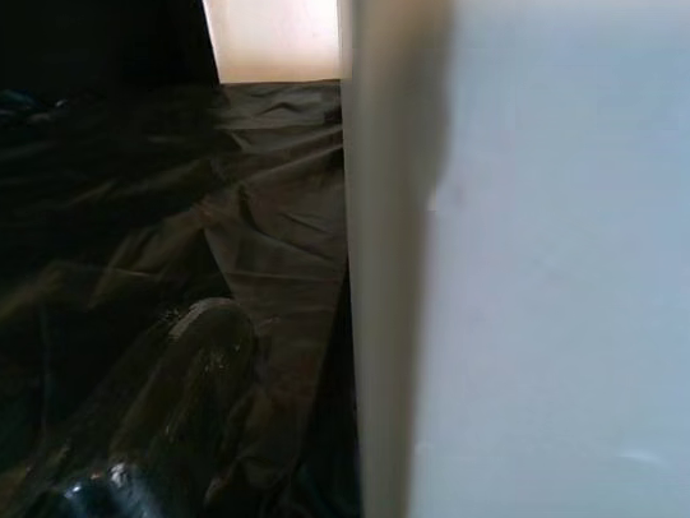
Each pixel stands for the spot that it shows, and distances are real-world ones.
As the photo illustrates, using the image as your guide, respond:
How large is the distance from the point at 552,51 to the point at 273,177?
0.948 ft

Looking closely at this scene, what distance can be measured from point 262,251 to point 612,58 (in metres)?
0.214

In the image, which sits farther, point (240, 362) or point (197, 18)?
point (197, 18)

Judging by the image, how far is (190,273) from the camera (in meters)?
0.238

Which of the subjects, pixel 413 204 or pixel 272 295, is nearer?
pixel 413 204

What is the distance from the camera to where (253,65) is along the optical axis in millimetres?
521

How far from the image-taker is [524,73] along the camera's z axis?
44mm

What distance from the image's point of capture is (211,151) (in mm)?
372

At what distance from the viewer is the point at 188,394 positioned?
7.2 cm

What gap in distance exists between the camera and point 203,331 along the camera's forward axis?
0.084 metres

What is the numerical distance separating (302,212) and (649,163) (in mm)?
239

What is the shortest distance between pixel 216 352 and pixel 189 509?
0.078 feet

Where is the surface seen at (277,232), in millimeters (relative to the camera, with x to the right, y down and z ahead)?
(-34, -13, 264)

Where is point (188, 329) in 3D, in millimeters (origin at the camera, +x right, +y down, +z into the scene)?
(-25, 11, 82)

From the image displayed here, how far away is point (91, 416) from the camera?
64 millimetres

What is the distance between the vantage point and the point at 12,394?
0.178m

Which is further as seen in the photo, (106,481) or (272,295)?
(272,295)

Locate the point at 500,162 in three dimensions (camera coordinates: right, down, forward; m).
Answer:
(0.014, -0.009, 0.046)

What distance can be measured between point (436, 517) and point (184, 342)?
4.4 cm

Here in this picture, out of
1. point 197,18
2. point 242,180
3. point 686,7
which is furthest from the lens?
point 197,18

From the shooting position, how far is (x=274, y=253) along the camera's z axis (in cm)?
24.7

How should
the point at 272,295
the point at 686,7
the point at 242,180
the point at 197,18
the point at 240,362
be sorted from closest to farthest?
1. the point at 686,7
2. the point at 240,362
3. the point at 272,295
4. the point at 242,180
5. the point at 197,18
